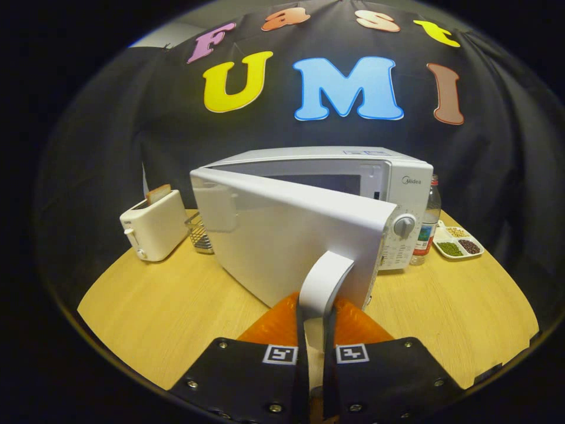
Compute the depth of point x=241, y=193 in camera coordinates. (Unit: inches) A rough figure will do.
7 in

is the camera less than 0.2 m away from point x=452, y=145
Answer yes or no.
no

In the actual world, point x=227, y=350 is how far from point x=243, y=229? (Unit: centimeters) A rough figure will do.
16 cm

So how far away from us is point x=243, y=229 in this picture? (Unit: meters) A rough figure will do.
0.21 m

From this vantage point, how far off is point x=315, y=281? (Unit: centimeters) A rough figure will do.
11 cm

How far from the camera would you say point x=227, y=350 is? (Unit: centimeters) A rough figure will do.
6 cm

